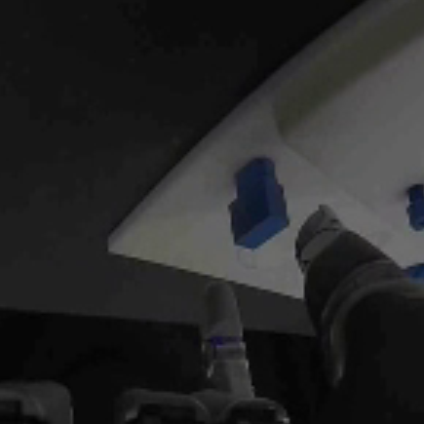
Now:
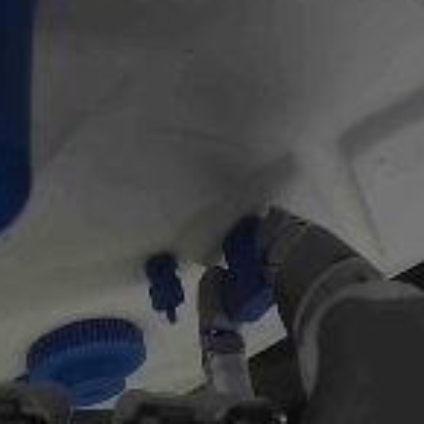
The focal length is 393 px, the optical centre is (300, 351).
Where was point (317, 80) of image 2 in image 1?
out of view
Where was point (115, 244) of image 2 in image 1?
out of view
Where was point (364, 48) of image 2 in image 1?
out of view
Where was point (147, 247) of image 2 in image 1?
out of view
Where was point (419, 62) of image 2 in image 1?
out of view
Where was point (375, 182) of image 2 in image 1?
out of view
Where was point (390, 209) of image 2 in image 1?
out of view
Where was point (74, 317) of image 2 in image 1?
out of view
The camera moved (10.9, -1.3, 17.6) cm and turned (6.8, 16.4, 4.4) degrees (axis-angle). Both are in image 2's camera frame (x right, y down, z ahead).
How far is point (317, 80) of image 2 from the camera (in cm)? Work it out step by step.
Same point in image 1: out of view, so can't triangulate
Estimated depth ≈ 10.4 cm
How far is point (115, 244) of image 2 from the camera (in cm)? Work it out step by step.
Same point in image 1: out of view, so can't triangulate
Estimated depth ≈ 13.1 cm
